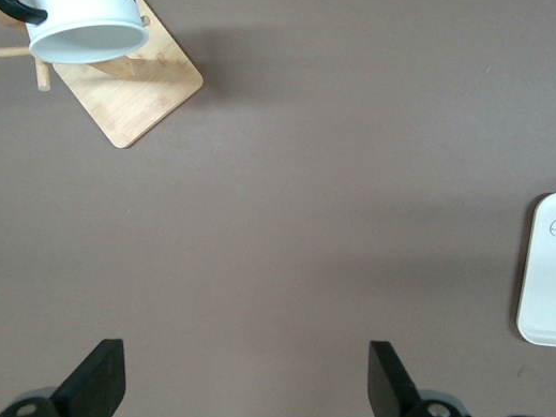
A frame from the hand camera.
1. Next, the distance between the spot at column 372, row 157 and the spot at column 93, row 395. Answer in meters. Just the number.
0.516
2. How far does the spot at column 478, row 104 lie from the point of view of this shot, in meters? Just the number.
0.576
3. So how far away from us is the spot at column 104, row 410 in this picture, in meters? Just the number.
0.136
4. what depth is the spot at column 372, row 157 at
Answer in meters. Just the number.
0.589
